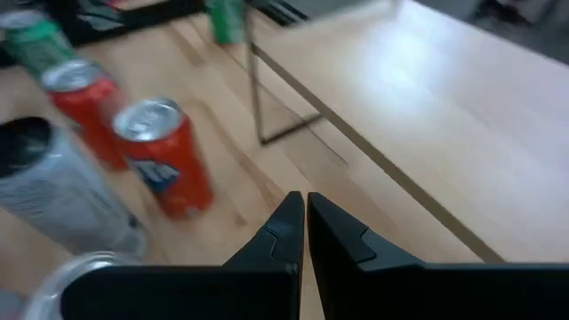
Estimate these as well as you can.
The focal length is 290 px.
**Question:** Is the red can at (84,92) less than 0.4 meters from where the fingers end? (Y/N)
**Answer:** Y

